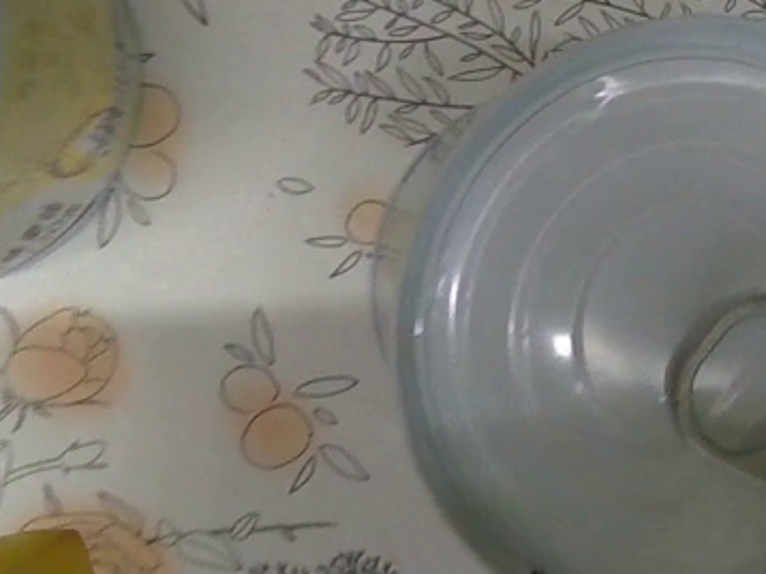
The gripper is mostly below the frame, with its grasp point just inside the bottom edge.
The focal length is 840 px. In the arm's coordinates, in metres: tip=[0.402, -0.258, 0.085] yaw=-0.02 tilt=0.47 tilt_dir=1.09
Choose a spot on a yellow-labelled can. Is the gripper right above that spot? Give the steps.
Yellow-labelled can: at (16, 65)
Going straight down, the gripper lands at: (501, 550)
Error right in the picture ≈ -0.052 m
Error up in the picture ≈ 0.056 m
Picture right, in the arm's axes = (cos(yaw), sin(yaw)) = (cos(-0.02), sin(-0.02)) = (1.000, -0.020)
Picture up, in the arm's axes = (-sin(yaw), cos(yaw)) = (0.020, 1.000)
Move = error right · picture right + error up · picture up = -0.052 · (1.000, -0.020) + 0.056 · (0.020, 1.000) = (-0.051, 0.057) m
Target = tip + move = (0.402, -0.258) + (-0.051, 0.057) = (0.351, -0.201) m
Distance to move = √((-0.051)² + 0.057²) = 0.076 m
Lined up (within 0.02 m)? 0.076 ≥ 0.02, so no
